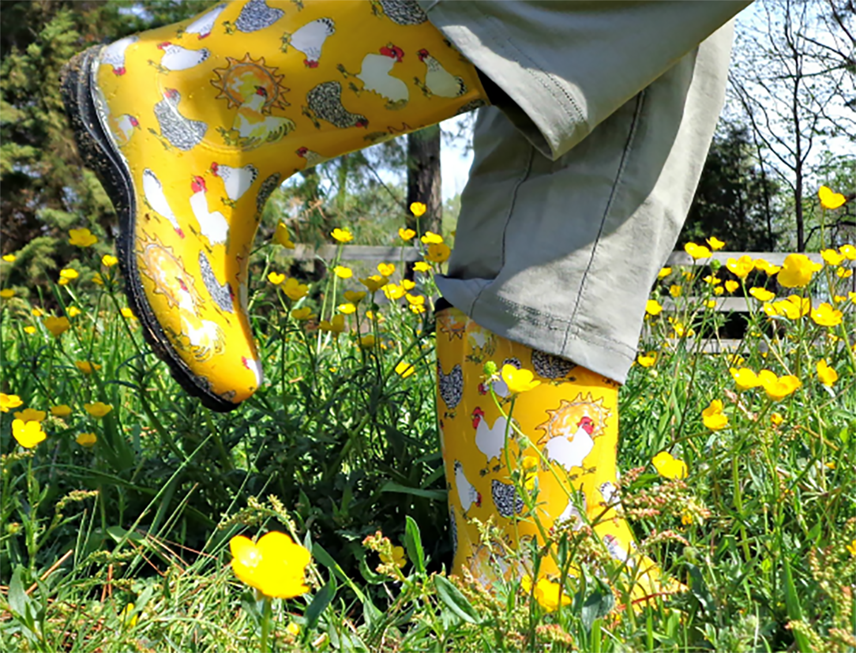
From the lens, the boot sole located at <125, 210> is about 96 cm away.
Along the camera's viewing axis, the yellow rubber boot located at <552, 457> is 95 cm out.
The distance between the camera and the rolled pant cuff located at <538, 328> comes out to 94 cm.
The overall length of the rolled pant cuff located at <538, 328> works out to 16 cm.
